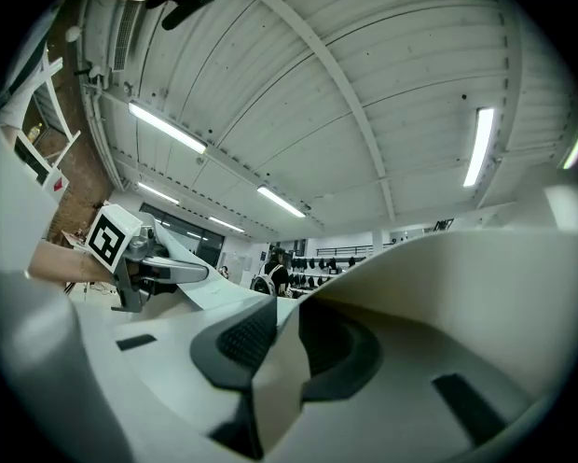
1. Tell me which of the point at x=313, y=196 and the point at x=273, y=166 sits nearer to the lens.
Of the point at x=313, y=196 and the point at x=273, y=166, the shallower in depth is the point at x=273, y=166.
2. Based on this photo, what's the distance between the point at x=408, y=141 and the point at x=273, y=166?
The point at x=408, y=141 and the point at x=273, y=166 sit about 6.6 feet from each other.
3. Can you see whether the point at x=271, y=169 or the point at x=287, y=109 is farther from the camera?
Of the point at x=271, y=169 and the point at x=287, y=109, the one farther from the camera is the point at x=271, y=169.
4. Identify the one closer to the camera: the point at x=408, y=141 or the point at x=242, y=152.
Checking the point at x=408, y=141 against the point at x=242, y=152, the one with less depth is the point at x=408, y=141.
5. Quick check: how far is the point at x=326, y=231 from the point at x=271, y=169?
Going straight from the point at x=326, y=231 to the point at x=271, y=169 covers 8.4 feet.
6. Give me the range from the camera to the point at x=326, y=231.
The point at x=326, y=231 lies at roughly 13.4 feet from the camera.
